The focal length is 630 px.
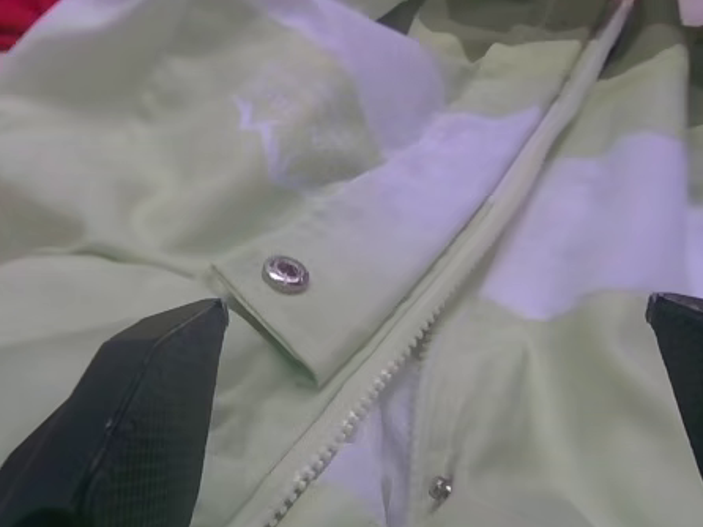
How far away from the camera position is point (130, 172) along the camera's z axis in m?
0.200

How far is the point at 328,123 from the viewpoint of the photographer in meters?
0.215

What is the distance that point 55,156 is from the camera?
0.202 meters

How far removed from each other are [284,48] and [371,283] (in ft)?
0.345

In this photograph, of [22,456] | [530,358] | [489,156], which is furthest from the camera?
[489,156]

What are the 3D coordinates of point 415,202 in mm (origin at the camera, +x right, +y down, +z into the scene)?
(21, -20, 203)

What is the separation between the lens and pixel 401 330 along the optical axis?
0.556 feet

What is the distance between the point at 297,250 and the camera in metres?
0.178

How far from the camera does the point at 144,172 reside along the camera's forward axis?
201 mm

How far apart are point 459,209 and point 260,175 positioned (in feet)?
0.212

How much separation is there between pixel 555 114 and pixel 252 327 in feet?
0.519

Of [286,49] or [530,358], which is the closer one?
[530,358]

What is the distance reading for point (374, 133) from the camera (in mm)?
226

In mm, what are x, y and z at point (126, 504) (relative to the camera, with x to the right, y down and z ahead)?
(-23, 25, 64)

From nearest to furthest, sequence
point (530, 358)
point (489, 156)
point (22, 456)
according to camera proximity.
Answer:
point (22, 456), point (530, 358), point (489, 156)

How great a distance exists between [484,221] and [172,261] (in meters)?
0.098

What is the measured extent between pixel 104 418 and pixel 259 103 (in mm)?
166

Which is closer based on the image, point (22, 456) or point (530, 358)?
point (22, 456)

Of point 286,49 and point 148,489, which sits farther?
point 286,49

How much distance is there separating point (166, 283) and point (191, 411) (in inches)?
3.26

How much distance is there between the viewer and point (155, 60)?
8.89 inches

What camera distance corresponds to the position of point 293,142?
204 mm

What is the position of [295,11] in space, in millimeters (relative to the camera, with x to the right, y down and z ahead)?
(-21, -95, 235)
